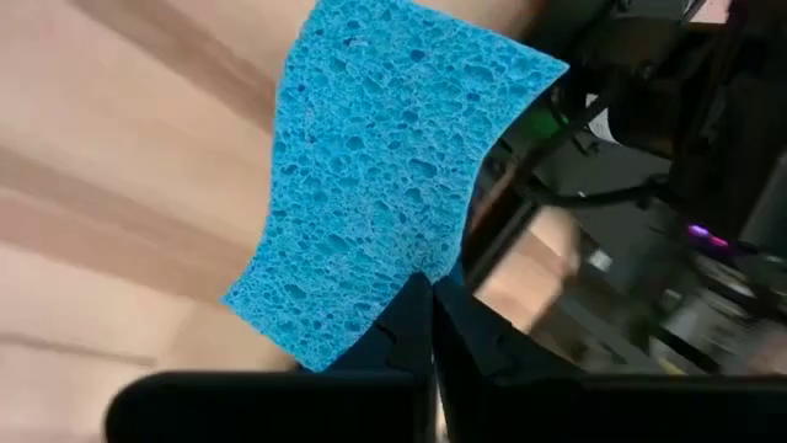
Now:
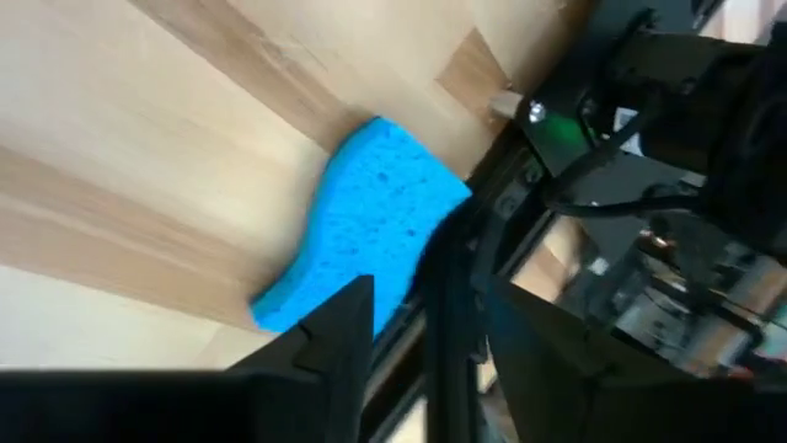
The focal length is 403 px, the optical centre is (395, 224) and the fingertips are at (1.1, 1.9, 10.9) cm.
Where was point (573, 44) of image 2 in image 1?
[537, 32]
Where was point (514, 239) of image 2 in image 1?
[489, 233]
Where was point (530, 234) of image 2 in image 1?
[507, 228]
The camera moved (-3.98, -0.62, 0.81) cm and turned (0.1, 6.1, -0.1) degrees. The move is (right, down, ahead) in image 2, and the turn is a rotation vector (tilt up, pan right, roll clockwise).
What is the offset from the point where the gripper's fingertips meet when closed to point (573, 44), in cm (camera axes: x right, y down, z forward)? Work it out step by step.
In image 1: (537, 32)
Lens distortion: small
With the camera's turn undone = (537, 32) rotated by (-0.1, -6.1, 0.1) degrees = (491, 39)
Shift in x = 491 - 573 = -82 px
Pixels from centre = 491 - 395 = 96 px
Depth = (focal length * move right - pixels from centre * move ahead) / shift = (403 * (-3.98) - 96 * 0.81) / (-82) = (-1603.94 - 77.76) / (-82) = -1681.7 / (-82) = 20.5 cm
Right of the camera: about 9.2 cm
Down from the camera: about -9.2 cm
From the fingertips = (right, down, depth) - fingertips = (9.2, -9.2, 20.5) - (1.1, 1.9, 10.9) = (8.1, -11.1, 9.6) cm
Between the fingers? no
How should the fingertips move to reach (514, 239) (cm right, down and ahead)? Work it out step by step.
In image 1: (489, 233)
Lens distortion: small
With the camera's turn undone = (489, 233) rotated by (-0.1, -6.1, 0.1) degrees = (445, 234)
Shift in x = 445 - 514 = -69 px
Pixels from centre = 445 - 395 = 50 px
Depth = (focal length * move right - pixels from centre * move ahead) / shift = (403 * (-3.98) - 50 * 0.81) / (-69) = (-1603.94 - 40.5) / (-69) = -1644.44 / (-69) = 23.8 cm
Right of the camera = (x - centre x) * depth / focal length = (514 - 395) * 23.8 / 403 = 7.0 cm
Down from the camera = (y - centre y) * depth / focal length = (239 - 224) * 23.8 / 403 = 0.9 cm
From the fingertips = (right, down, depth) - fingertips = (7.0, 0.9, 23.8) - (1.1, 1.9, 10.9) = (5.9, -1.0, 12.9) cm
Between the fingers? no
